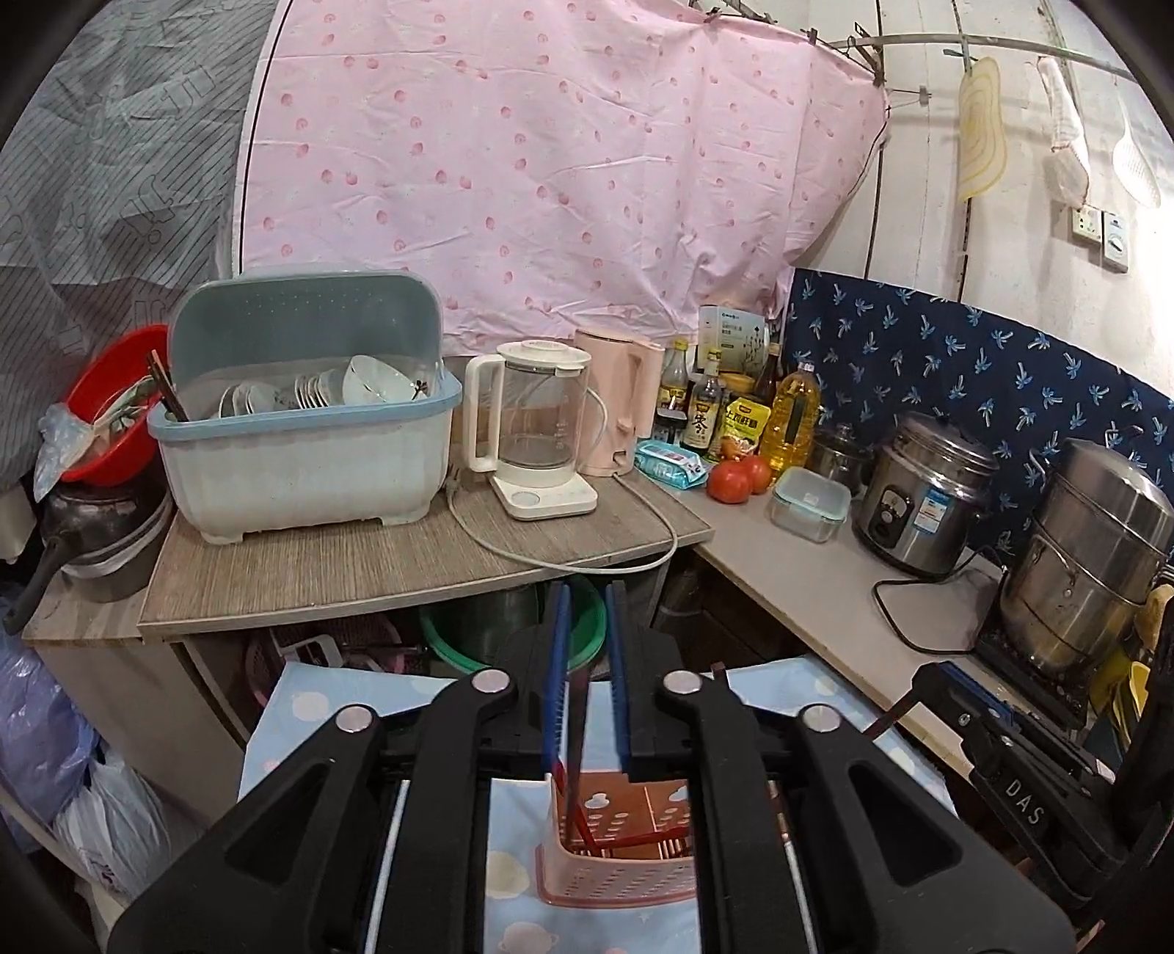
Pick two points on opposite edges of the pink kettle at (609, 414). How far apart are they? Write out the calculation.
Physical size ≈ 23.7 cm
Endpoints: (601, 476), (619, 339)
Size in the image = √((619 − 601)² + (476 − 339)²) = 138 px
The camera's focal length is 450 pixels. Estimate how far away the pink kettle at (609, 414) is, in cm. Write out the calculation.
Distance from the camera = focal length × physical size ÷ size in the image = 450 × 23.7 ÷ 138 = 77.3 cm
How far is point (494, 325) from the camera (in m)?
0.766
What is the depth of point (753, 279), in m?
1.050
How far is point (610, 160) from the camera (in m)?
0.711
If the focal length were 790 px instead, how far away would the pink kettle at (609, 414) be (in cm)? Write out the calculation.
Distance from the camera = focal length × physical size ÷ size in the image = 790 × 23.7 ÷ 138 = 135.7 cm
